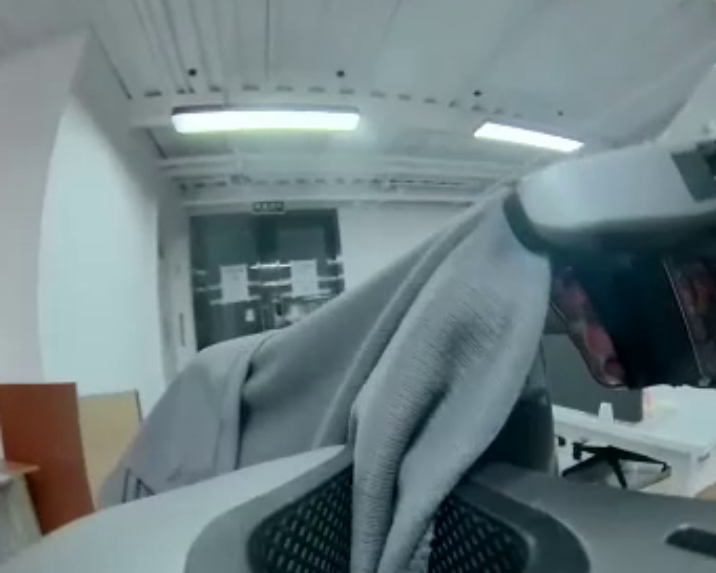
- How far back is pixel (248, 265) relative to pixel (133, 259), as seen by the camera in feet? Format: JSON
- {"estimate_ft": 6.0}
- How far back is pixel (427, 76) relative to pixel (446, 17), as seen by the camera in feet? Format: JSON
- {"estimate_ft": 1.8}
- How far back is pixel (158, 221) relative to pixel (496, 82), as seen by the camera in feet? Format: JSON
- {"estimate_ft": 2.3}
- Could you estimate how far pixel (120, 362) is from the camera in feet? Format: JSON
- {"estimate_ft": 5.6}
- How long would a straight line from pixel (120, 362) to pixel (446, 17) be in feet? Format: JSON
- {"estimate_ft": 9.7}
